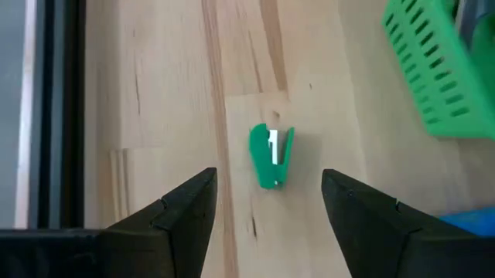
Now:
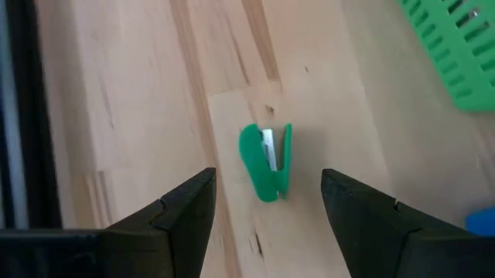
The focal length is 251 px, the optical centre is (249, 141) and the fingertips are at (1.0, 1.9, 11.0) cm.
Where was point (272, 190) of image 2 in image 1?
[271, 180]
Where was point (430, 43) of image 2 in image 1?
[411, 78]
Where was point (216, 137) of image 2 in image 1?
[228, 131]
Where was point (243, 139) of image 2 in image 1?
[252, 135]
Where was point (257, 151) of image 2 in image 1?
[263, 146]
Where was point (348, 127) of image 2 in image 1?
[340, 136]
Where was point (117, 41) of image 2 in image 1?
[152, 40]
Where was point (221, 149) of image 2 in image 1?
[232, 142]
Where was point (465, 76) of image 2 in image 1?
[435, 107]
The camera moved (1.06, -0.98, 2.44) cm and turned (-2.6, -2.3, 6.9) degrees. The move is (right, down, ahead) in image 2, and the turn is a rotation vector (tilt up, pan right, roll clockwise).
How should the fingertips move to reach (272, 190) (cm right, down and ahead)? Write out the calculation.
Match in image 1: (271, 180)
Lens distortion: small
Without the rotation = (271, 180) rotated by (2.6, 2.3, -6.9) degrees = (285, 165)
Parallax in y = 165 - 190 = -25 px
Pixels from centre = 165 - 141 = 24 px
Depth = (focal length * move down - pixels from centre * move ahead) / parallax = (251 * (-0.98) - 24 * 2.44) / (-25) = (-245.98 - 58.56) / (-25) = -304.54 / (-25) = 12.2 cm
Right of the camera = (x - centre x) * depth / focal length = (272 - 249) * 12.2 / 251 = 1.1 cm
Down from the camera = (y - centre y) * depth / focal length = (190 - 141) * 12.2 / 251 = 2.4 cm
From the fingertips = (right, down, depth) - fingertips = (1.1, 2.4, 12.2) - (1.0, 1.9, 11.0) = (0.1, 0.5, 1.2) cm
Would the fingertips close on that exact spot? maybe
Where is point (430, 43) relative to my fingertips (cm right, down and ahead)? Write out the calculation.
Match in image 1: (411, 78)
Lens distortion: small
Without the rotation = (411, 78) rotated by (2.6, 2.3, -6.9) degrees = (418, 43)
Parallax in x = 418 - 430 = -12 px
Pixels from centre = 418 - 249 = 169 px
Depth = (focal length * move right - pixels from centre * move ahead) / parallax = (251 * 1.06 - 169 * 2.44) / (-12) = (266.06 - 412.36) / (-12) = -146.3 / (-12) = 12.2 cm
Right of the camera = (x - centre x) * depth / focal length = (430 - 249) * 12.2 / 251 = 8.8 cm
Down from the camera = (y - centre y) * depth / focal length = (43 - 141) * 12.2 / 251 = -4.8 cm
From the fingertips = (right, down, depth) - fingertips = (8.8, -4.8, 12.2) - (1.0, 1.9, 11.0) = (7.8, -6.7, 1.2) cm
Would the fingertips close on that exact spot? no
